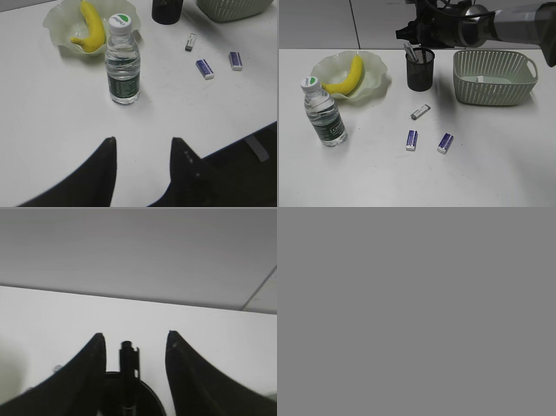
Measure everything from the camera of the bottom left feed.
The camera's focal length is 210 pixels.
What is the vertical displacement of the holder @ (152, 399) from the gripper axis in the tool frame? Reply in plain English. To line the gripper up with the holder @ (152, 399) in its own frame, it must move 1.9 inches down.
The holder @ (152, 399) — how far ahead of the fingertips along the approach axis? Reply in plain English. Ignoring sideways offset, the holder @ (152, 399) is ahead of the fingertips along the gripper's axis by 0.3 inches.
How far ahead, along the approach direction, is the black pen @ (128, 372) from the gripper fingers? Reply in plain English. The fingertips would draw even with the black pen @ (128, 372) after a forward move of 0.5 inches.
